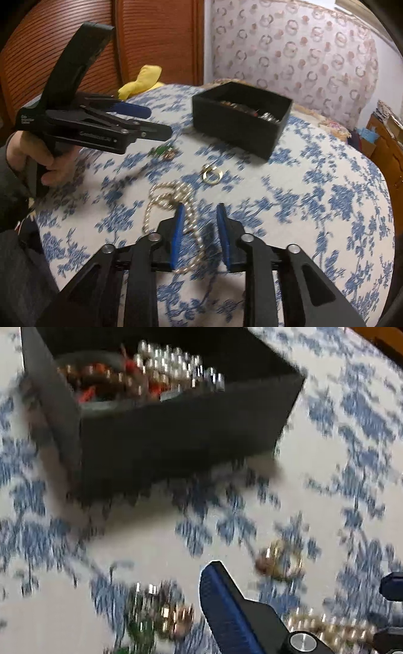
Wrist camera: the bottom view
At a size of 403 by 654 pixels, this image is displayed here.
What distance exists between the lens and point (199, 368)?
0.813 ft

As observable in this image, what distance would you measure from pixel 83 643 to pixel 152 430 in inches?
3.68

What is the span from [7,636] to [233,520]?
0.397ft

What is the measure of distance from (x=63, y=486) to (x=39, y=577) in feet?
0.17

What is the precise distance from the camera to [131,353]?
0.26 meters

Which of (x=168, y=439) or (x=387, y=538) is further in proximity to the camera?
(x=387, y=538)

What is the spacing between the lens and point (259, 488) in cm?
21.1

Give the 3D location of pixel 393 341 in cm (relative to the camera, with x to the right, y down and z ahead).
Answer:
(73.7, -50.5, 114.4)

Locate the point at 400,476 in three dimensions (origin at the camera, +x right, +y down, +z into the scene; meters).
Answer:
(0.158, -0.008, 0.259)

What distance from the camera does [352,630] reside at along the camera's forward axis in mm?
164

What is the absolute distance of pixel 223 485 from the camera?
0.21 metres

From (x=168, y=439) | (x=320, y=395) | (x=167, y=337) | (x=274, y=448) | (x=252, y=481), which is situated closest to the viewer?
(x=168, y=439)

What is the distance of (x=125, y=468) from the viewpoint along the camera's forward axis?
16.8 cm

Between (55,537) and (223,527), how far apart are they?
82mm

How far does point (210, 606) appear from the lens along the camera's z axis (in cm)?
11.2

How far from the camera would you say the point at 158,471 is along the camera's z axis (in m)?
0.18

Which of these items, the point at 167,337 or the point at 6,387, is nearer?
the point at 6,387

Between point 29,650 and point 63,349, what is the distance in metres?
0.19

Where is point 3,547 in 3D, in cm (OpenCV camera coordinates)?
(-8.7, 2.7, 14.7)

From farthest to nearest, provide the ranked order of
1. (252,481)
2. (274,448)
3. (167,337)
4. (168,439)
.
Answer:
1. (167,337)
2. (274,448)
3. (252,481)
4. (168,439)

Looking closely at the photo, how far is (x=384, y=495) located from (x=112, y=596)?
0.19m

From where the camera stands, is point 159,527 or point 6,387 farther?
point 6,387

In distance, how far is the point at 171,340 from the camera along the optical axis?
0.890 feet
